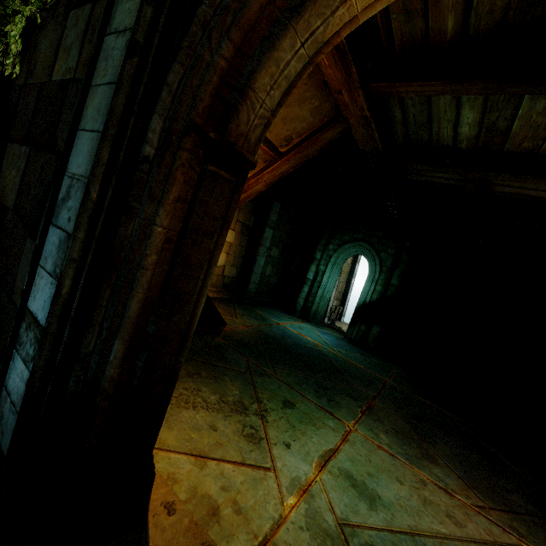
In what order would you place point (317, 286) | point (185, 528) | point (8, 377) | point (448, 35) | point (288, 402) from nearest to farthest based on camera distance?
point (185, 528)
point (8, 377)
point (448, 35)
point (288, 402)
point (317, 286)

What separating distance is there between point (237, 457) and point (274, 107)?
152 inches

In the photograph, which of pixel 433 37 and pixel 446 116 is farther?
pixel 446 116

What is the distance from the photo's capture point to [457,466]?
16.9ft

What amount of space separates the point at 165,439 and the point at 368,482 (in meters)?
2.90

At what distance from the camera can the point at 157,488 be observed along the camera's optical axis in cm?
208

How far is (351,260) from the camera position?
70.0 feet

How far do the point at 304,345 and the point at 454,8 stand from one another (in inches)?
325

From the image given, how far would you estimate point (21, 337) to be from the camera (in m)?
1.98

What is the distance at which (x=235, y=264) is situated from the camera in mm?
11633

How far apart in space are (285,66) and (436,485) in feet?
19.5

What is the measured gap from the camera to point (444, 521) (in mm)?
3662

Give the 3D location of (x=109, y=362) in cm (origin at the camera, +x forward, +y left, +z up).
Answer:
(168, 100, -55)

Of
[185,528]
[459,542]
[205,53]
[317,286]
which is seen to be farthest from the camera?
[317,286]

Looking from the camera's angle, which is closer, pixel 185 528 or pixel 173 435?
pixel 185 528

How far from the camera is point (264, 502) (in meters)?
3.01

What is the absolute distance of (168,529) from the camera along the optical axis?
6.02 feet

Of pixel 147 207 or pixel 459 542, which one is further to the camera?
pixel 459 542

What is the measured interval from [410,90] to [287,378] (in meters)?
5.61

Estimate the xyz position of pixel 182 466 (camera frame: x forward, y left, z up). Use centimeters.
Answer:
(309, 102, -218)

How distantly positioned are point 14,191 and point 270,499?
15.0 ft

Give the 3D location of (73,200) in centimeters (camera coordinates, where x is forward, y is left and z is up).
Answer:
(180, 131, 47)

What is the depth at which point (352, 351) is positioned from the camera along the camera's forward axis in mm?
10562
